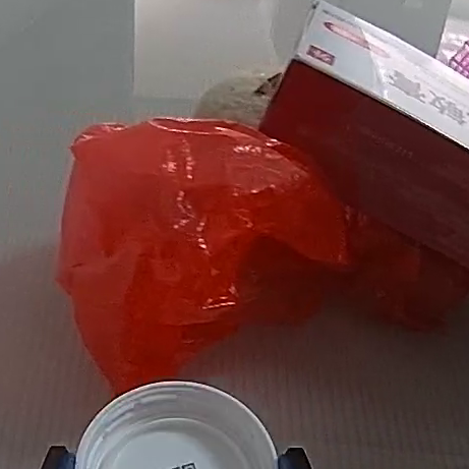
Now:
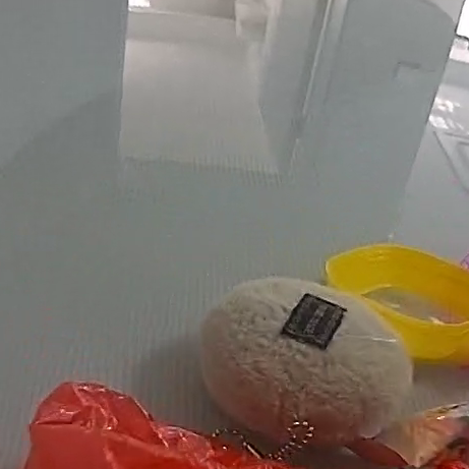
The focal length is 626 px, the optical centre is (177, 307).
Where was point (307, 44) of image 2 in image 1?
out of view
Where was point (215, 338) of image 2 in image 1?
[207, 112]
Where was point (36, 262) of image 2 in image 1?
[52, 94]
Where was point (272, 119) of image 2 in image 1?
out of view
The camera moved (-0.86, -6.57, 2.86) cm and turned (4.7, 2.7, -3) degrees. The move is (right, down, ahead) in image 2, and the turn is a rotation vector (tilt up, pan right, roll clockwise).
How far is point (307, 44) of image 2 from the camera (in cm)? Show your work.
Same point in image 1: out of view, so can't triangulate
Depth by eye ≈ 53.6 cm
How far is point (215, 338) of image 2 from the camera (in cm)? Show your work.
Same point in image 1: (207, 112)
Lens distortion: too large to triangulate
Depth by eye ≈ 20.9 cm
